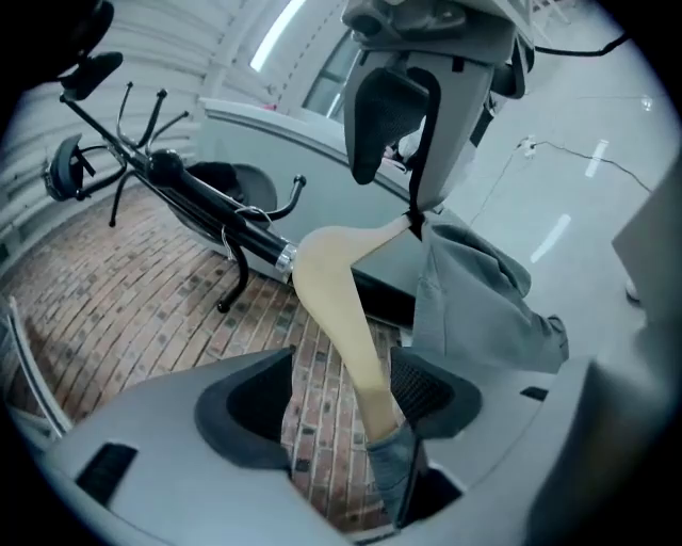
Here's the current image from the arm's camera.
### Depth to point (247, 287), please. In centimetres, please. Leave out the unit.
61.1

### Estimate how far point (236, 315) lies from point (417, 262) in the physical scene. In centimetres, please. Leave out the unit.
67.2

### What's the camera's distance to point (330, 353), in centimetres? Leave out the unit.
57.3

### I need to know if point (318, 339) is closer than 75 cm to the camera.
yep

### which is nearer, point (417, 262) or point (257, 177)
point (257, 177)

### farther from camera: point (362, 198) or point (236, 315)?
point (236, 315)

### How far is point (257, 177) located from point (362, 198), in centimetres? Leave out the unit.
29.7

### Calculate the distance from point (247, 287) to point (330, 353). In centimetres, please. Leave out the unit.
43.0

